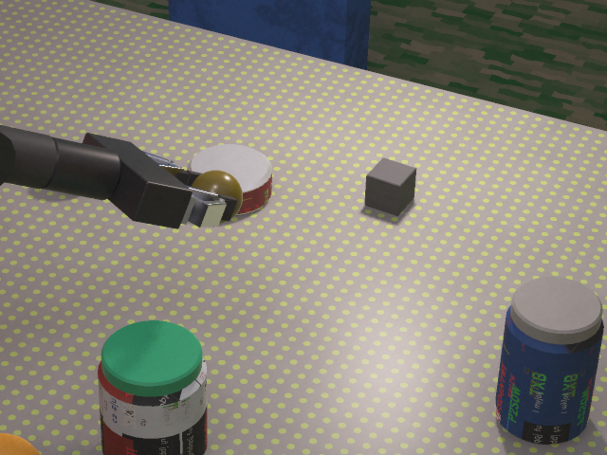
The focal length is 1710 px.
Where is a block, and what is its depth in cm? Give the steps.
Location: (390, 187)
Endpoints: (382, 211), (398, 162)
Span in pixels = sqrt((398 - 382)^2 + (211 - 162)^2) = 52 px
Real span ≈ 5.1 cm
Depth = focal length * real span / span in pixels = 1710 * 5.1 / 52 = 167.7 cm
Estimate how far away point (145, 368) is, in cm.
134.5
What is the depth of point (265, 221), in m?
1.691
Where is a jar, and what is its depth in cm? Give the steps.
Location: (549, 360)
Endpoints: (537, 442), (561, 278)
Span in pixels = sqrt((561 - 537)^2 + (442 - 278)^2) = 166 px
Real span ≈ 13.9 cm
Depth = focal length * real span / span in pixels = 1710 * 13.9 / 166 = 143.2 cm
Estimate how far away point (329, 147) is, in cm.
180.1
